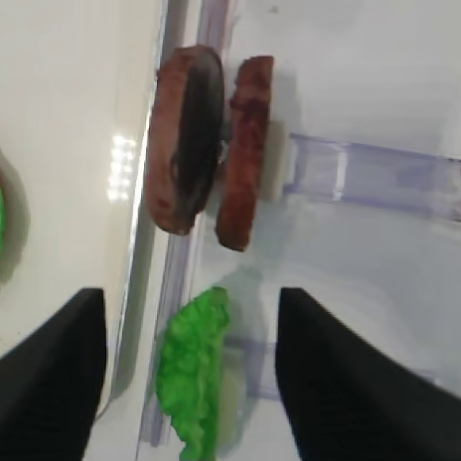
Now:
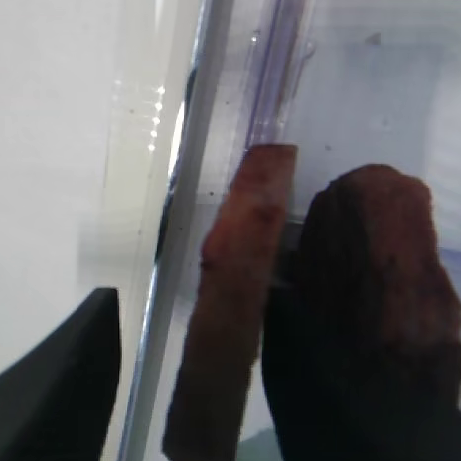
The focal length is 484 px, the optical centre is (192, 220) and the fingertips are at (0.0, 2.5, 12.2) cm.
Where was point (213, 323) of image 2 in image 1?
[160, 100]
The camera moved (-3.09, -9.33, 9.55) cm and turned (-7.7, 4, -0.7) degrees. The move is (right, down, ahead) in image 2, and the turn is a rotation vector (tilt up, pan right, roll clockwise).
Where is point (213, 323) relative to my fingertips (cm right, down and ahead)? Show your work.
Same point in image 1: (160, 100)
Lens distortion: small
With the camera's turn undone = (160, 100) rotated by (7.7, -4, 0.7) degrees = (126, 26)
Shift in y = 26 - 323 = -297 px
Pixels from centre = 26 - 220 = -194 px
Depth = (focal length * move down - pixels from centre * move ahead) / shift = (484 * (-9.33) - (-194) * 9.55) / (-297) = (-4515.72 - (-1852.7)) / (-297) = -2663.02 / (-297) = 9.0 cm
Right of the camera = (x - centre x) * depth / focal length = (213 - 192) * 9.0 / 484 = 0.4 cm
Down from the camera = (y - centre y) * depth / focal length = (323 - 220) * 9.0 / 484 = 1.9 cm
Offset = (right, down, depth) - fingertips = (0.4, 1.9, 9.0) - (0.0, 2.5, 12.2) = (0.4, -0.6, -3.2) cm
Would the fingertips close on that exact spot? maybe
